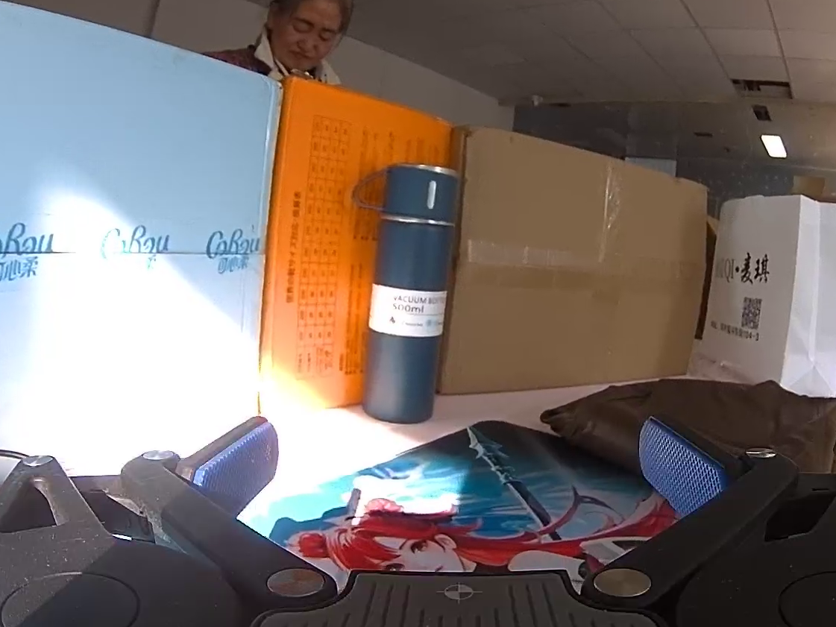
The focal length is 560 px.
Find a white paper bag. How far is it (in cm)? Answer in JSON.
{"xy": [780, 286], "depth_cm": 64.6}
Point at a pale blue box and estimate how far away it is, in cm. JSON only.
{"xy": [57, 234], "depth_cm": 25.6}
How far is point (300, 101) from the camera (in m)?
0.424
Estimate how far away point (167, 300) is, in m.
0.335
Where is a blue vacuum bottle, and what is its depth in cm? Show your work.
Location: (411, 294)
Edge pixels: (373, 289), (445, 297)
Span in pixels = sqrt((445 - 373)^2 + (297 - 289)^2) = 72 px
Real span ≈ 6.2 cm
Distance = focal length * real span / span in pixels = 560 * 6.2 / 72 = 48.2 cm
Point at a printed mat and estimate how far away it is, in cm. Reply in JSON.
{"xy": [459, 502], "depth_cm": 32.6}
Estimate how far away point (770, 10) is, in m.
2.916
